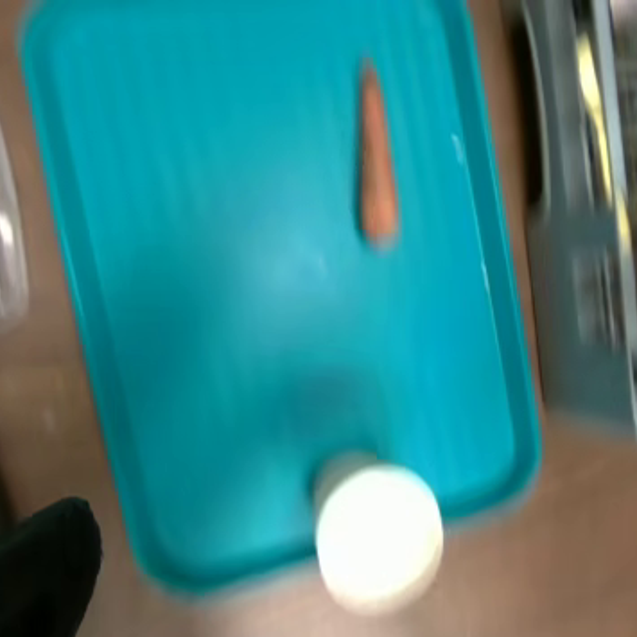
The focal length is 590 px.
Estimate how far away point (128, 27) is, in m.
0.379
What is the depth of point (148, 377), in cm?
39.1
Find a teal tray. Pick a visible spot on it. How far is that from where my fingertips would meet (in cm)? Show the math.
Where the fingertips would meet: at (372, 530), depth ≈ 9.5 cm
Teal tray: at (291, 349), depth ≈ 41.3 cm
Forward = object depth - fingertip depth = 41.3 - 9.5 = 31.8 cm
Right of the fingertips ≈ -6.0 cm
Down from the fingertips ≈ -1.6 cm
Distance = sqrt(forward^2 + right^2 + down^2) = sqrt(31.8^2 + (-6.0)^2 + (-1.6)^2) = 32.4 cm
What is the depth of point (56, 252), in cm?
37.7
